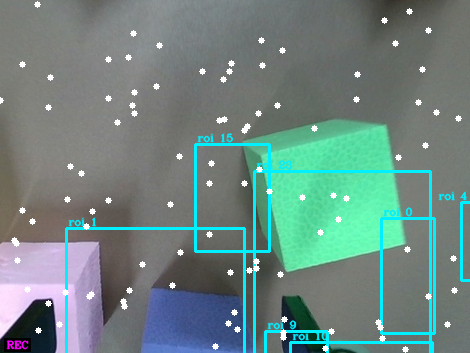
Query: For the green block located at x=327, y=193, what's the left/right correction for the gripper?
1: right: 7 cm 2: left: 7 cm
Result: 1
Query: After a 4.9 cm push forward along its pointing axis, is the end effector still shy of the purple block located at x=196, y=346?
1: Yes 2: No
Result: 2
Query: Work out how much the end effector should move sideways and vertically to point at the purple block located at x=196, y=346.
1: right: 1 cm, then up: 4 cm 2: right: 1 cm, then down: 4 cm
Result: 2
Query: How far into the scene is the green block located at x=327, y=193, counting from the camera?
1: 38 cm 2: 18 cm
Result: 2
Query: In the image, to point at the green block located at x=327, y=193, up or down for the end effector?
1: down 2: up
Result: 2
